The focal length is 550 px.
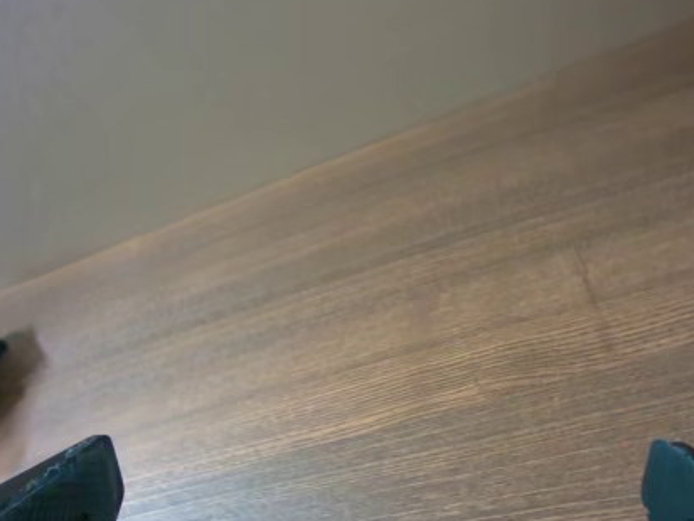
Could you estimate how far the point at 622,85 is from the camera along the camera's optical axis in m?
0.48

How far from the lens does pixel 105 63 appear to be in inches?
22.57

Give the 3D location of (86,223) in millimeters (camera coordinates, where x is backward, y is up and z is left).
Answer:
(-694, 45, 315)

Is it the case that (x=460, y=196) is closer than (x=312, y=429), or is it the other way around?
(x=312, y=429)

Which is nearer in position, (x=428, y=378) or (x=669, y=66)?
(x=428, y=378)

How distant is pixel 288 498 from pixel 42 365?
0.36 meters

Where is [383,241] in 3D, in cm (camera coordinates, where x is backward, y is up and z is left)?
(-45.2, 1.5, -3.1)

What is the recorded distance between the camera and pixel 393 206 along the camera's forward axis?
1.601 ft

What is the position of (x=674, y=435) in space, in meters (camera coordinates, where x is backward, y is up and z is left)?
(-0.231, -0.079, -0.147)

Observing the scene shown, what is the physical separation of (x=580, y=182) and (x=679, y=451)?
35.2 cm

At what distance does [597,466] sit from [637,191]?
209 millimetres

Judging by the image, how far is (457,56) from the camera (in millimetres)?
554

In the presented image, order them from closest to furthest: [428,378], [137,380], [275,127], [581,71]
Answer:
[428,378], [137,380], [581,71], [275,127]

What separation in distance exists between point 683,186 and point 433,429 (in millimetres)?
234

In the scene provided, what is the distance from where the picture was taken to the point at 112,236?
27.74 inches

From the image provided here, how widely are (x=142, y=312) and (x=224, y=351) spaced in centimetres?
15.0

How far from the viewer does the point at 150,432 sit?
0.39 metres

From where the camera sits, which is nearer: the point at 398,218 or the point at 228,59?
the point at 398,218

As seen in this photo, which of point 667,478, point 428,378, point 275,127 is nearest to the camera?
point 667,478

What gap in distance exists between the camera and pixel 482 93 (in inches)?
22.67

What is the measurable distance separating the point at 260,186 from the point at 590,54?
39.0 centimetres

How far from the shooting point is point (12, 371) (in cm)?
55.9

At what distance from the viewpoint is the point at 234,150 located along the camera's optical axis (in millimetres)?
628
